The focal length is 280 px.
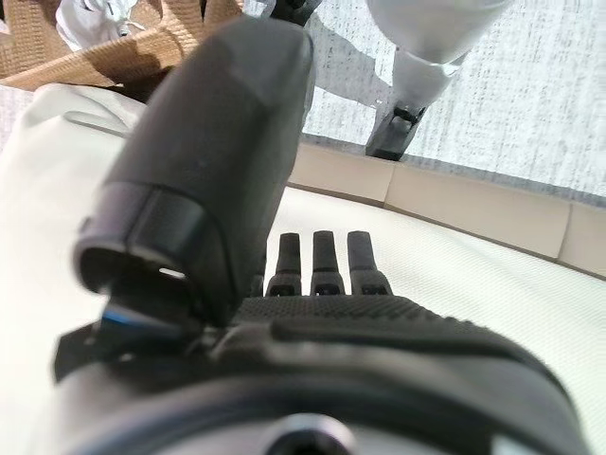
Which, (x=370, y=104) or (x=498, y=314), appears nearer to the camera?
(x=498, y=314)

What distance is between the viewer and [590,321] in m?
0.289

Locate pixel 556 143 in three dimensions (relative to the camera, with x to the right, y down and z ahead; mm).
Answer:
(561, -166, 579)

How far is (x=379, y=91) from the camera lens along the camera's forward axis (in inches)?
24.56

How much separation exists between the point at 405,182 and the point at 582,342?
0.250 metres

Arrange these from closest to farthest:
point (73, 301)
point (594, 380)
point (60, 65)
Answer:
point (594, 380) → point (73, 301) → point (60, 65)

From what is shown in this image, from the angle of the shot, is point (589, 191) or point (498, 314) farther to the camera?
point (589, 191)

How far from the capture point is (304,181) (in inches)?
18.22

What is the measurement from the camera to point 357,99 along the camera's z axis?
63.7 centimetres

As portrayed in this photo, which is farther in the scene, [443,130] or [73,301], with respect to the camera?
[443,130]

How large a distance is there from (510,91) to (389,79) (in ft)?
0.788

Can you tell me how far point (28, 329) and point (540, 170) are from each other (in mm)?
922

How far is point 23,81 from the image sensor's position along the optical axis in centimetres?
52.9

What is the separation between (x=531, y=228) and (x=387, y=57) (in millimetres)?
437

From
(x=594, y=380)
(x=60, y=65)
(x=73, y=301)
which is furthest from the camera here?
(x=60, y=65)

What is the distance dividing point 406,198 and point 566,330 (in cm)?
21.7

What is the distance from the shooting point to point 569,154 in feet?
1.896

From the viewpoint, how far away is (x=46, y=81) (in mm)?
526

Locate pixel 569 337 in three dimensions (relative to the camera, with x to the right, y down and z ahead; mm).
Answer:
(284, 111, 277)

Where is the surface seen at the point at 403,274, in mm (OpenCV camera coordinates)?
(142, 57, 330)

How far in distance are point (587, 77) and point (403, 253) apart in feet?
1.940

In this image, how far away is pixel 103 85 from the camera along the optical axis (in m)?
0.570

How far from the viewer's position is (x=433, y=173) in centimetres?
40.3
